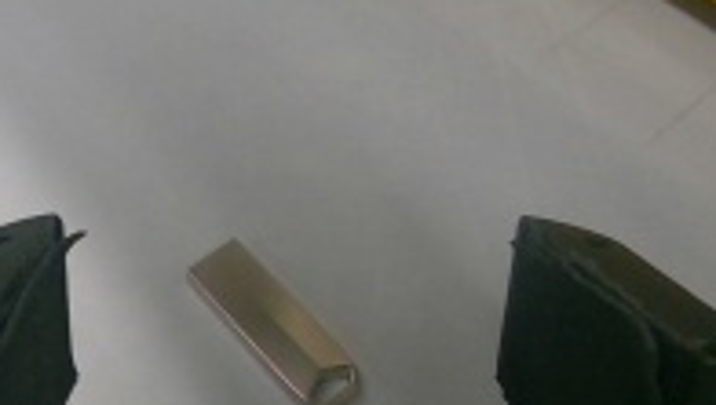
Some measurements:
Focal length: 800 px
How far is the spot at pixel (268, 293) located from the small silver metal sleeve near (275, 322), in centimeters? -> 0.6
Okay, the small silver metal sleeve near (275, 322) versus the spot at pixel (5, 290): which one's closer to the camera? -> spot at pixel (5, 290)
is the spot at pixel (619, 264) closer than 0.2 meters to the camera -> Yes
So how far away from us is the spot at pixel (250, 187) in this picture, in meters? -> 0.165
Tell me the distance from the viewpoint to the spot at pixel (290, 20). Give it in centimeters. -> 19.4
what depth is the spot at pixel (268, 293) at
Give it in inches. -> 5.8
